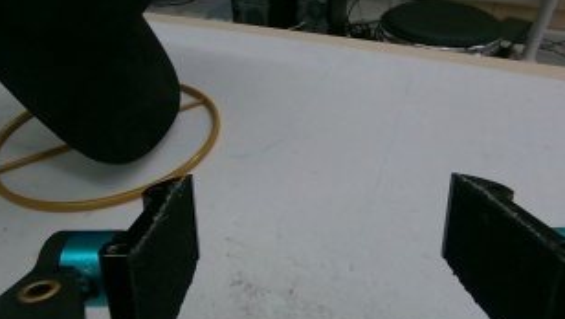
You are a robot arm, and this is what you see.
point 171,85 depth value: 273 millimetres
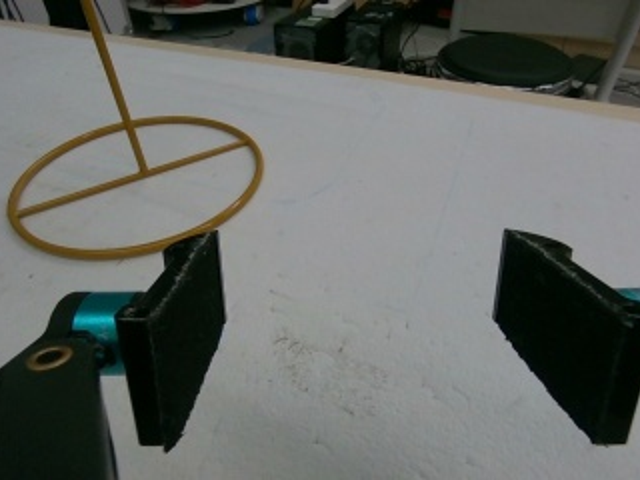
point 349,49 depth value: 1617 millimetres
